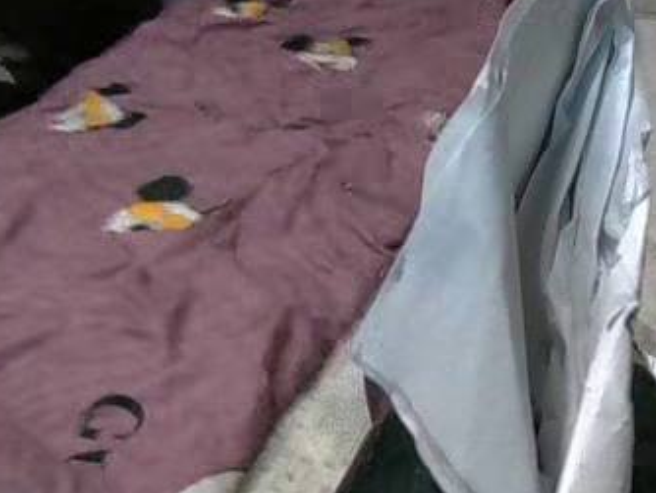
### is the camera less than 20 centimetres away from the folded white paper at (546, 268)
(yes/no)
yes

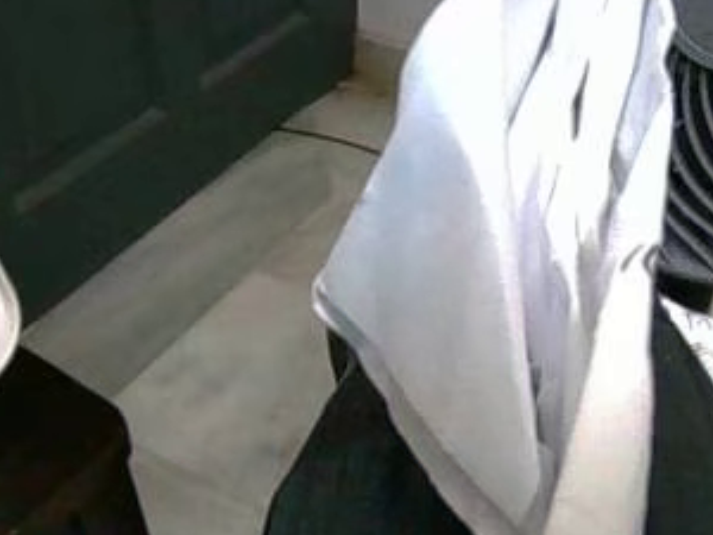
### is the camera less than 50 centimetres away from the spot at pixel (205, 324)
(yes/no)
no

